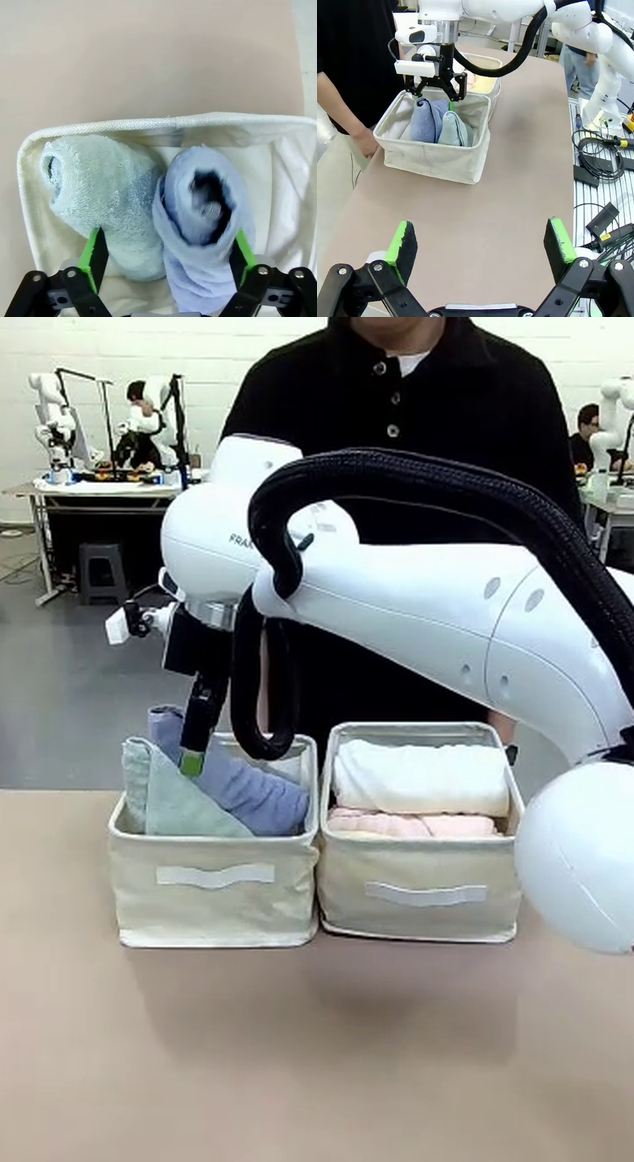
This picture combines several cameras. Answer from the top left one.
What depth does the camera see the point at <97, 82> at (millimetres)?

307 millimetres.

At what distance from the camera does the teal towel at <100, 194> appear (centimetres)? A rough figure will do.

14 centimetres.

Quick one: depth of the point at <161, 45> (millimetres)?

297 millimetres.

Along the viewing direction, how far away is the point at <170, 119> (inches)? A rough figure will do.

7 inches.

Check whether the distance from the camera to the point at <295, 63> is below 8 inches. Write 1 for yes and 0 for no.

0

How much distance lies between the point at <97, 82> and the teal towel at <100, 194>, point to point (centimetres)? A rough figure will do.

21 centimetres.

